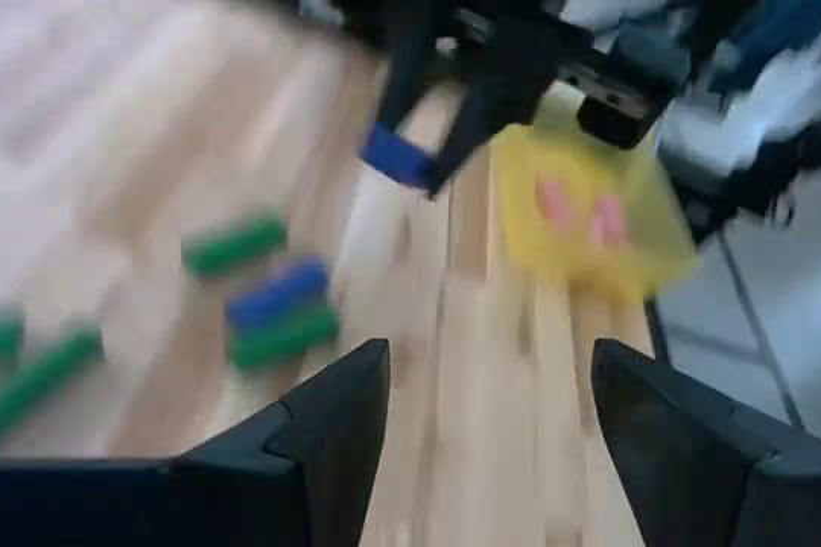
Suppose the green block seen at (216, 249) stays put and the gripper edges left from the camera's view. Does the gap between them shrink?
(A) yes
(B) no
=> A
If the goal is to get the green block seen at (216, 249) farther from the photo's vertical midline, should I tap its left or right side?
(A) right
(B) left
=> A
